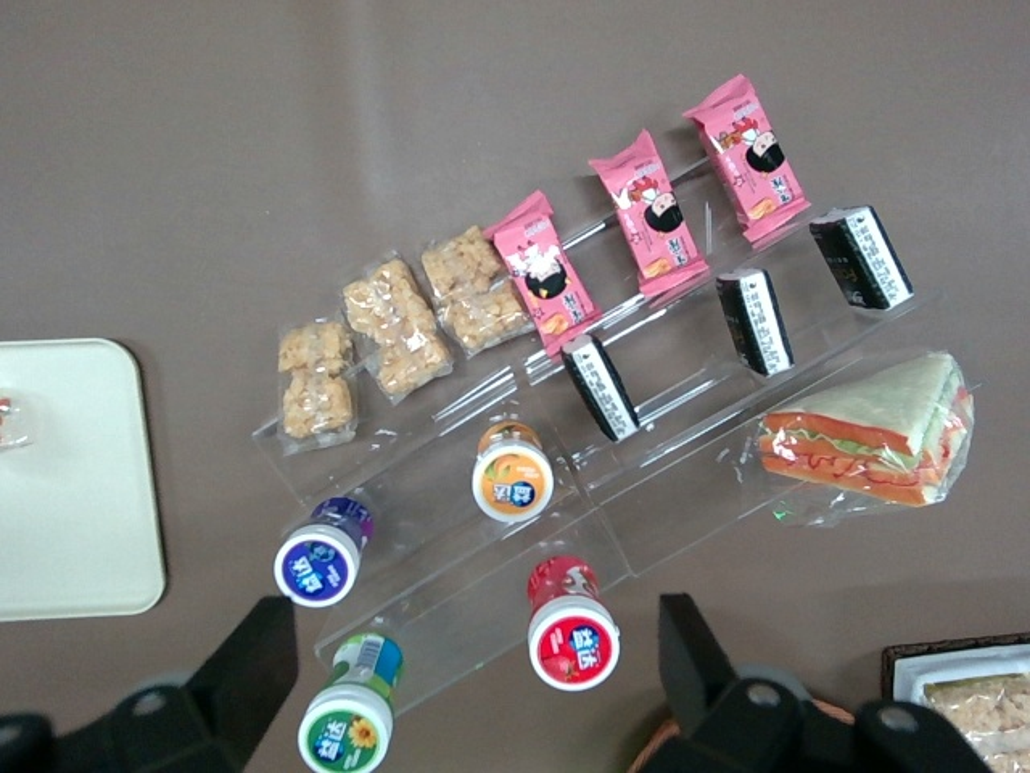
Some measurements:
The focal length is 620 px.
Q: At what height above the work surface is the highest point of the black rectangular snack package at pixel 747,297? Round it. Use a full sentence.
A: The top of the black rectangular snack package at pixel 747,297 is 0.14 m above the work surface.
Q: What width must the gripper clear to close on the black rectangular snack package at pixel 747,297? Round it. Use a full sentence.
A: The black rectangular snack package at pixel 747,297 is roughly 0.04 m across.
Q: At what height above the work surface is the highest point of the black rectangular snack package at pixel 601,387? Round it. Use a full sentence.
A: Measured up from the work surface, the highest point of the black rectangular snack package at pixel 601,387 is at 0.14 m.
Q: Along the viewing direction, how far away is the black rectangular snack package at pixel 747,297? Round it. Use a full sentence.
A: The depth at the black rectangular snack package at pixel 747,297 is 0.43 m.
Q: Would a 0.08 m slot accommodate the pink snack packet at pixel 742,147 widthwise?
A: yes
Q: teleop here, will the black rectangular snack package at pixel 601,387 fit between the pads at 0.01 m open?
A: no
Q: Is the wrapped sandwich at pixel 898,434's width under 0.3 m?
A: yes
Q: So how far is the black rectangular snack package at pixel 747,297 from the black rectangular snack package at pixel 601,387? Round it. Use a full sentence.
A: Going straight from the black rectangular snack package at pixel 747,297 to the black rectangular snack package at pixel 601,387 covers 0.12 m.
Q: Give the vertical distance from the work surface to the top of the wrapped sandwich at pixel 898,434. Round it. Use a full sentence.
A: The top of the wrapped sandwich at pixel 898,434 is 0.25 m above the work surface.
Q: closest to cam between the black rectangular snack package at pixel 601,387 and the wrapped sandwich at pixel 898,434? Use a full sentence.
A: Checking the black rectangular snack package at pixel 601,387 against the wrapped sandwich at pixel 898,434, the one with less depth is the wrapped sandwich.
